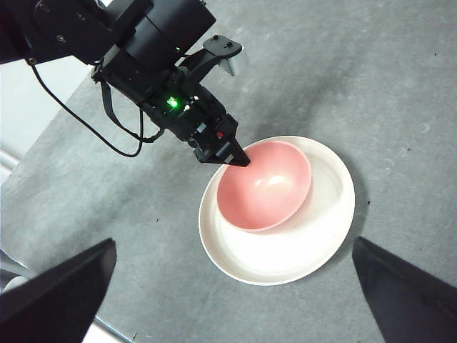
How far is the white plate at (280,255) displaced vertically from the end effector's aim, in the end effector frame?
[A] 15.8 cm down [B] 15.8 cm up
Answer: A
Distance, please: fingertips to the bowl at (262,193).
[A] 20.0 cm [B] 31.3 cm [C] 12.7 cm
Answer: B
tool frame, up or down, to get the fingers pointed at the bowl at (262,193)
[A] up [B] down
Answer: B
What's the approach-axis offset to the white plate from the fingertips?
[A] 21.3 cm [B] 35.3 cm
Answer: A
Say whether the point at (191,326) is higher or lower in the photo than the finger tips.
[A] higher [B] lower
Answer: B
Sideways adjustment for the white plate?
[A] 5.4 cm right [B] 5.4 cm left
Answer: A
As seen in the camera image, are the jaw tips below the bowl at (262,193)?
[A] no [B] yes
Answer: B
